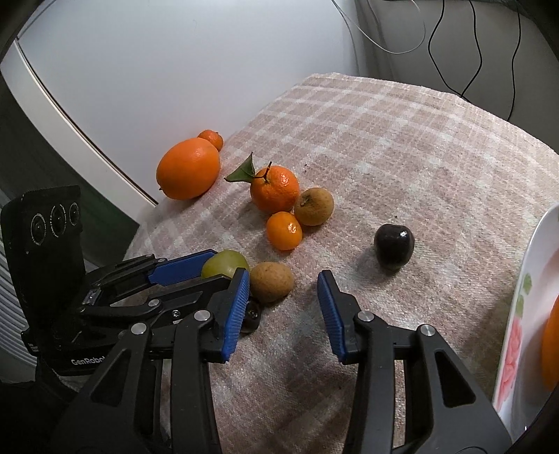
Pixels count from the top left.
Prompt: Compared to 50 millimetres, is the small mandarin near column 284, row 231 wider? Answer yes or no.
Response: No.

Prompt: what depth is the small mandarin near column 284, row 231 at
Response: 13.9 centimetres.

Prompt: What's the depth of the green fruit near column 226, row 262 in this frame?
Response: 13.6 centimetres.

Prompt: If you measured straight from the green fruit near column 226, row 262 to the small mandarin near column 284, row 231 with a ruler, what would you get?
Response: 4.3 centimetres.

